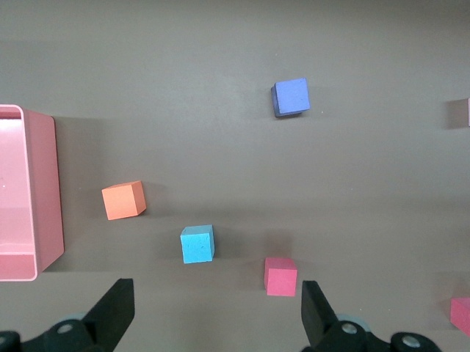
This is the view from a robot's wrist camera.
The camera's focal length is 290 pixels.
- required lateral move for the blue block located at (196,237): Left.
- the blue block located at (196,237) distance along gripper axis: 39.3cm.
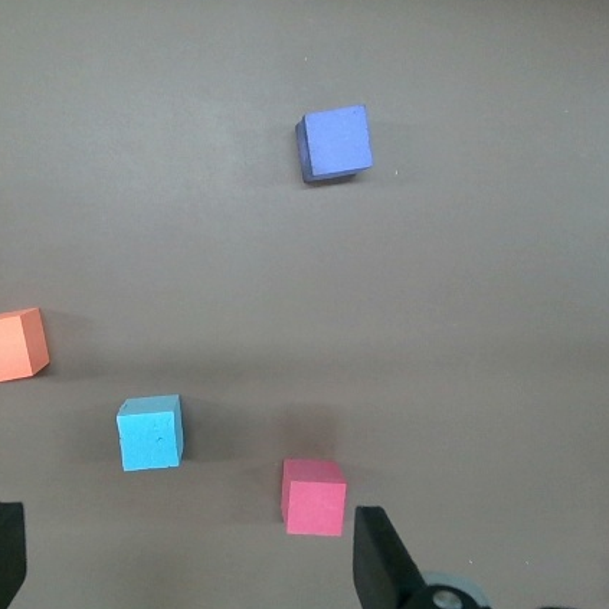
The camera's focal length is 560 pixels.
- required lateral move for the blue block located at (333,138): Right.
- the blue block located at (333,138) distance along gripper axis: 38.7cm.
